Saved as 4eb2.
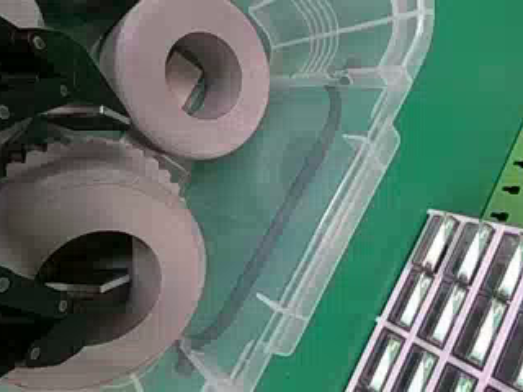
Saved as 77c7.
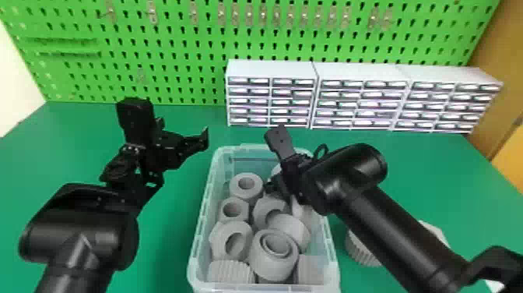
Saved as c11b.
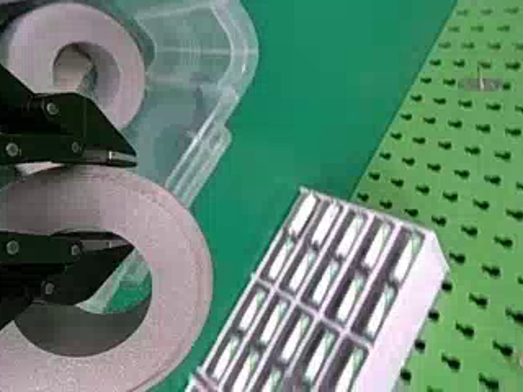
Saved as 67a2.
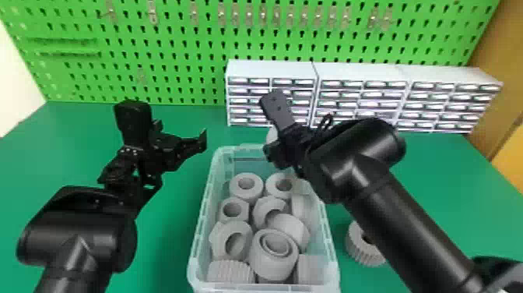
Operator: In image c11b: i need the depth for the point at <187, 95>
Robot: 30 cm
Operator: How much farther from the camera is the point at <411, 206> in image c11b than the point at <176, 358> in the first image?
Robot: 44 cm
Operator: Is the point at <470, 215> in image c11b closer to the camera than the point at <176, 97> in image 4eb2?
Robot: No
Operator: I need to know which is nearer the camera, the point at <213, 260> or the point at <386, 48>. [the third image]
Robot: The point at <213, 260>
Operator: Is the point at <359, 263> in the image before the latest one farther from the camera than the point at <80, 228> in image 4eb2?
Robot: Yes
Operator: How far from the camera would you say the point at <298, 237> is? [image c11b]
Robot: 54 cm
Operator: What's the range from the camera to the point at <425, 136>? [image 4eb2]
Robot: 44 cm
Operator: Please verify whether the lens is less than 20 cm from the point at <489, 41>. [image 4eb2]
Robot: No
